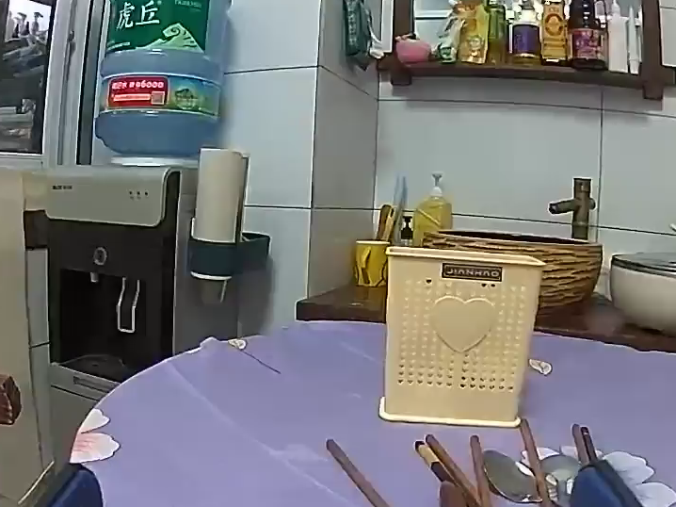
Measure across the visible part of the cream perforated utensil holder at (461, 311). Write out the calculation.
True span ≈ 13.0 cm
Opposite edges: (387, 333), (529, 340)
Span in the image = √((529 - 387)² + (340 - 333)²) = 142 px
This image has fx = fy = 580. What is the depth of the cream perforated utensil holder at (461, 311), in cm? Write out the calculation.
Depth = focal length × true span / span in the image = 580 × 13.0 / 142 = 53.1 cm
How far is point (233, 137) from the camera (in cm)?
123.2
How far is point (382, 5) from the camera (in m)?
1.453
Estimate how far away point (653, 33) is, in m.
1.185
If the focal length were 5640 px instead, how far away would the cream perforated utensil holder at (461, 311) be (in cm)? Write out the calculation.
Depth = focal length × true span / span in the image = 5640 × 13.0 / 142 = 516.3 cm
